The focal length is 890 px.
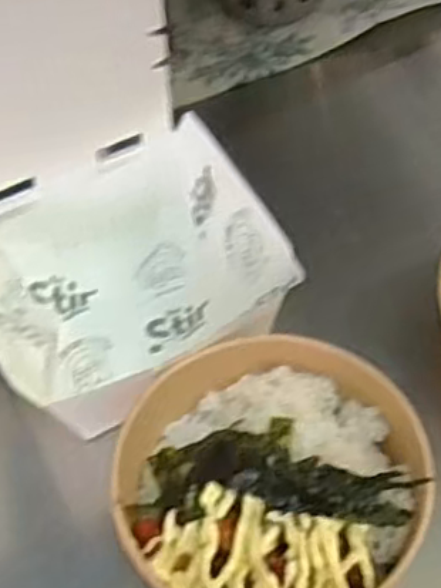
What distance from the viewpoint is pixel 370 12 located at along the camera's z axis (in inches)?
24.71

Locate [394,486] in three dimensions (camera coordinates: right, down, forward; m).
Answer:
(0.079, 0.087, 0.398)

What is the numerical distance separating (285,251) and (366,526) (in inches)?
5.39

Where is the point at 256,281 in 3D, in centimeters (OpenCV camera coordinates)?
(1.9, -0.6, 45.4)

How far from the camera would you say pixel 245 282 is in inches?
18.26

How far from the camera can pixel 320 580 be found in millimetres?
370

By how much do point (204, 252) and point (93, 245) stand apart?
0.069 meters

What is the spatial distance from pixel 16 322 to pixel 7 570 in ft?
0.504

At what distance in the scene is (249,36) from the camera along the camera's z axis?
64.4 centimetres

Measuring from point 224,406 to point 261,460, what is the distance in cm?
5.5

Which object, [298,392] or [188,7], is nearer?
[298,392]

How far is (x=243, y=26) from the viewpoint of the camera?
0.647 m

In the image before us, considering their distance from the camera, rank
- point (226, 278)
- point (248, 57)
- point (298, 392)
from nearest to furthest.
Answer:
point (298, 392), point (226, 278), point (248, 57)

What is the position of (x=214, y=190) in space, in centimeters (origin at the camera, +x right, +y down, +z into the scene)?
(-0.3, -5.6, 49.2)

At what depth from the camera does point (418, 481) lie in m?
0.392

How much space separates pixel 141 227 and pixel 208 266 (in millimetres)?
54

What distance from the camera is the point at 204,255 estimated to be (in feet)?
1.682

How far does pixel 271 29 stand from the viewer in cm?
64.7

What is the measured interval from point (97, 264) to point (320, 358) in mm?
164

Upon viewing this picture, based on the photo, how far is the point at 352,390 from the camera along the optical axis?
1.418 ft

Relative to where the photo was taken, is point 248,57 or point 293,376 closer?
point 293,376

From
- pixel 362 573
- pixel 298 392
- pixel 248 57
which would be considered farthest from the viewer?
pixel 248 57
